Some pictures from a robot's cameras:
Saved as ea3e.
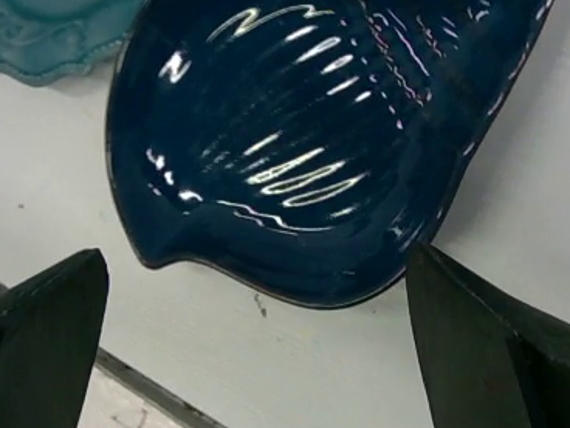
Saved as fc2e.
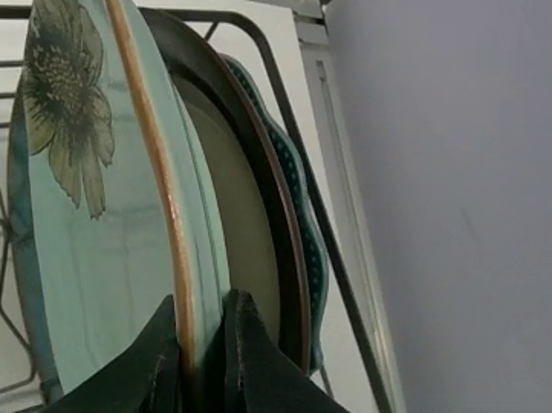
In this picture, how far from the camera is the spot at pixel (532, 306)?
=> approximately 425 millimetres
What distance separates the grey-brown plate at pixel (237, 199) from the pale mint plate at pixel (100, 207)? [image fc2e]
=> approximately 47 millimetres
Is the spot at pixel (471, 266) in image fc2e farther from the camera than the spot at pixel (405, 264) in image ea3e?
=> yes
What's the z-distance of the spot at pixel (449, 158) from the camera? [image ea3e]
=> approximately 217 millimetres
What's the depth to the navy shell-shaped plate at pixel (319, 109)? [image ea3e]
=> approximately 246 millimetres
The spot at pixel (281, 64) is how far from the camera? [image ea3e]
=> approximately 250 millimetres
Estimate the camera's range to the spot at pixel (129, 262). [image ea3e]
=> approximately 323 millimetres
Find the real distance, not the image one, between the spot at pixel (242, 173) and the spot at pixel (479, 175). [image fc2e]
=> approximately 303 millimetres
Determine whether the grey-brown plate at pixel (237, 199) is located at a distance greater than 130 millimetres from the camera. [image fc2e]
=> yes
